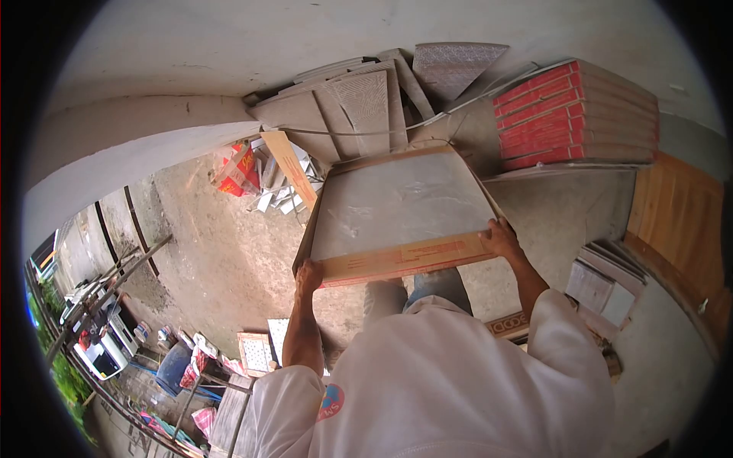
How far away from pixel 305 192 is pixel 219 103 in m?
0.633

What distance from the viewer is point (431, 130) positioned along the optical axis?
1.023m

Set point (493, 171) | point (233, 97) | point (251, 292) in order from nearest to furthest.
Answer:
point (233, 97), point (493, 171), point (251, 292)

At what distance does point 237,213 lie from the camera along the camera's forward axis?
1283mm

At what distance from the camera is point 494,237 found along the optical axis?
564 mm

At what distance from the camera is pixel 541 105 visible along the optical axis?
57.5 centimetres

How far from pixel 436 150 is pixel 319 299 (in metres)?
1.214

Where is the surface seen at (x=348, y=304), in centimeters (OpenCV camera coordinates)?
(-22.2, 48.9, 154.5)

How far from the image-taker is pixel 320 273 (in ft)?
1.998

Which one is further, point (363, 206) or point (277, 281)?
point (277, 281)

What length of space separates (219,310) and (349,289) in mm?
1480

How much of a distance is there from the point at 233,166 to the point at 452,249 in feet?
2.946

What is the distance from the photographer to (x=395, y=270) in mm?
645

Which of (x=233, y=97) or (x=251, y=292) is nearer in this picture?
(x=233, y=97)

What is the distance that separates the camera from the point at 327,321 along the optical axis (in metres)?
1.640

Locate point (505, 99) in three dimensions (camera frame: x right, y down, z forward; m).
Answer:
(0.539, -0.577, 0.799)

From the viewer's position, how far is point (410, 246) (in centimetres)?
67.3

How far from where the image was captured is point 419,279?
624 millimetres

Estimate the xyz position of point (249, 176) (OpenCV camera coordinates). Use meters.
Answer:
(-0.669, -0.286, 1.038)

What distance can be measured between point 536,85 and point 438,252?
2.247ft

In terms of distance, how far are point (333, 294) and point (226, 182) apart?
3.230 feet

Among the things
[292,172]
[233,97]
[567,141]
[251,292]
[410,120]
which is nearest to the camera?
[233,97]
